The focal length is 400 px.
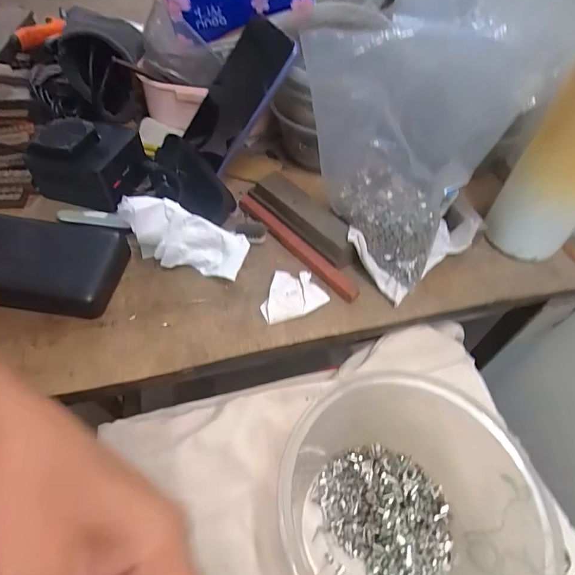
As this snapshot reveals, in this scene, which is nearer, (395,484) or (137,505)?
(137,505)

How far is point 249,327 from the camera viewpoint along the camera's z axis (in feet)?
1.01

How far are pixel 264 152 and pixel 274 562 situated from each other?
381 millimetres

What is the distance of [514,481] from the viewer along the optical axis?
27.6 centimetres

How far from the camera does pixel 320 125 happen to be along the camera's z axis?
14.40 inches

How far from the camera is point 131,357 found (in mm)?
287

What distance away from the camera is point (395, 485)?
0.879 feet

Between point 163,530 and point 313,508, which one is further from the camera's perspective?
point 313,508

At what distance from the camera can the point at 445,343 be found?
341mm

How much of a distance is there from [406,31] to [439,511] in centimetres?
53.4

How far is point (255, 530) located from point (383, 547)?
82 mm

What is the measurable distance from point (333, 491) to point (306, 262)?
178mm

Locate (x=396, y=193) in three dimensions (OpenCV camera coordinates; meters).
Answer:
(0.100, -0.086, 0.367)

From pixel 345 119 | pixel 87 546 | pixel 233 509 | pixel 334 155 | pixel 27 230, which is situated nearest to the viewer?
pixel 87 546

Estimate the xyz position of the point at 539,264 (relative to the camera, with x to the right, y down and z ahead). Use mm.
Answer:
(231, -21, 364)

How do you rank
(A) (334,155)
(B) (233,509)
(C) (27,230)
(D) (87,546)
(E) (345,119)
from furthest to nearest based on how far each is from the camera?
(A) (334,155)
(E) (345,119)
(C) (27,230)
(B) (233,509)
(D) (87,546)

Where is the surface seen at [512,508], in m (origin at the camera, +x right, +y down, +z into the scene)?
(0.153, 0.150, 0.268)

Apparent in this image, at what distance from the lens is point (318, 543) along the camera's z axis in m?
0.25

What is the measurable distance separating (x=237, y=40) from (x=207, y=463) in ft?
1.25

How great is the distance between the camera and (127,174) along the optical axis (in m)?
0.39

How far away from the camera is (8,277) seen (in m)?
0.29
